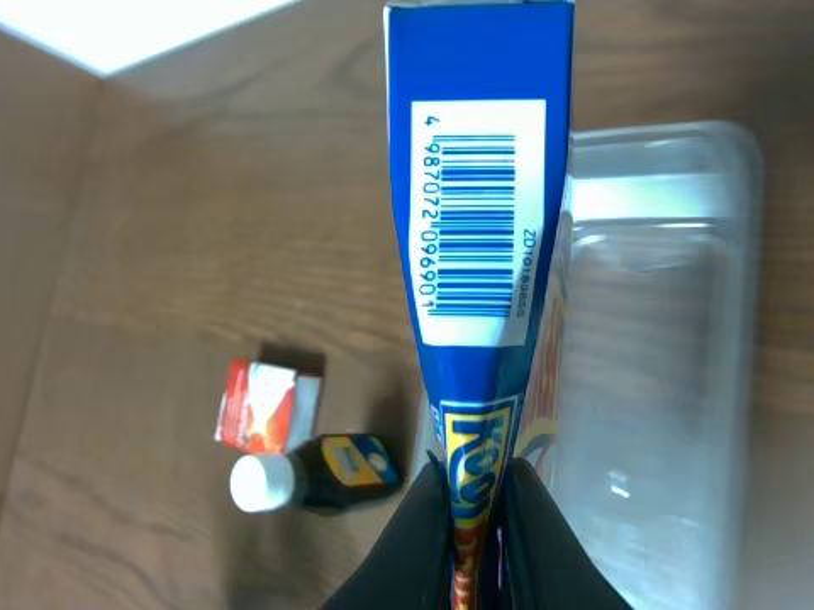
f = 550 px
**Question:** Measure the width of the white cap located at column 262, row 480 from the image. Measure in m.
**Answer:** 0.034

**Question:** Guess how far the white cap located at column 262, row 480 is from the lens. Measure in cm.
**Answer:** 29.2

